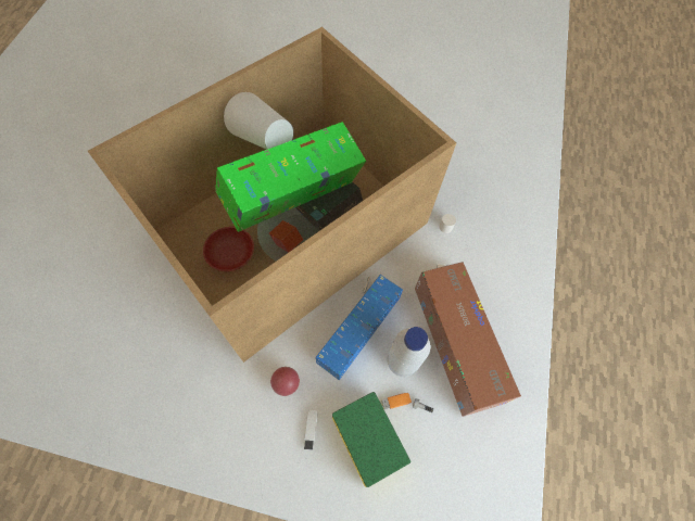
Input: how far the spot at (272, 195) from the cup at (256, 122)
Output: 116 millimeters.
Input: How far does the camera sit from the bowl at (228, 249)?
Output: 793 millimeters.
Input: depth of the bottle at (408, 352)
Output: 621 millimeters.
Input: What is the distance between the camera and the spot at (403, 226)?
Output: 752 millimeters.
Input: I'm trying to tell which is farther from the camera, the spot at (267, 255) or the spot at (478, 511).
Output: The spot at (267, 255).
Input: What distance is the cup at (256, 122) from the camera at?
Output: 659 millimeters.
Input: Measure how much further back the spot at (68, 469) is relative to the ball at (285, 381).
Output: 585 millimeters.
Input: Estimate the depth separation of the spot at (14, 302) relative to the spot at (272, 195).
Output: 116 millimeters.
